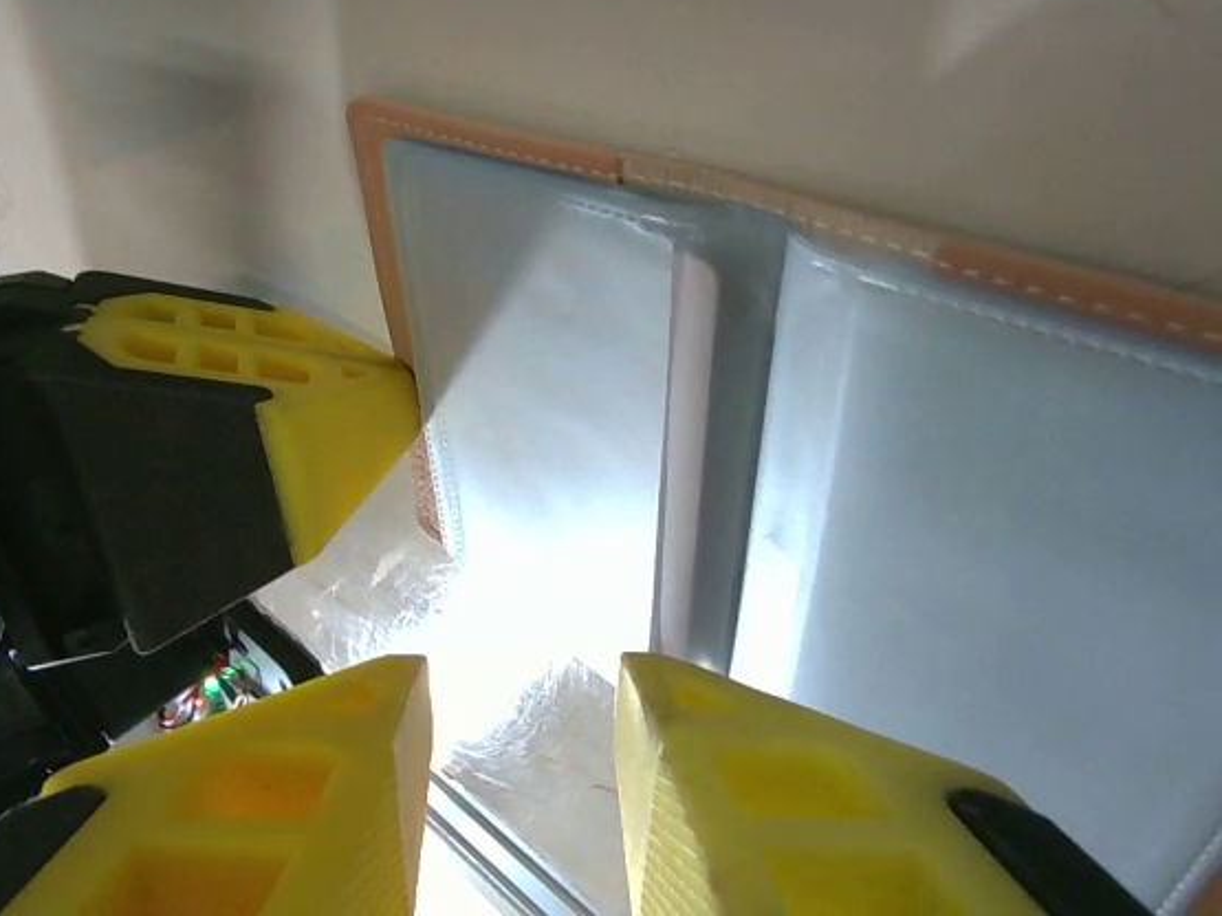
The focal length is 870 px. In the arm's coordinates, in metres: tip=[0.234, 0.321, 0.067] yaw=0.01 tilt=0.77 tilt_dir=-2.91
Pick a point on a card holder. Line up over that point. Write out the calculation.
Card holder: pixel (870, 476)
Going straight down, the gripper lands at: (750, 491)
Offset right in the image ≈ 0.015 m
Offset up in the image ≈ 0.013 m
Image right, in the arm's axes = (cos(yaw), sin(yaw)) = (cos(0.01), sin(0.01)) = (1.000, 0.010)
Image up, in the arm's axes = (-sin(yaw), cos(yaw)) = (-0.010, 1.000)
Move = offset right * image right + offset up * image up = 0.015 * (1.000, 0.010) + 0.013 * (-0.010, 1.000) = (0.015, 0.013) m
New position = tip + move = (0.234, 0.321) + (0.015, 0.013) = (0.249, 0.334) m
Distance to move = sqrt(0.015^2 + 0.013^2) = 0.01985 m
Already lined up (within 0.02 m)? 0.01985 < 0.02, so yes
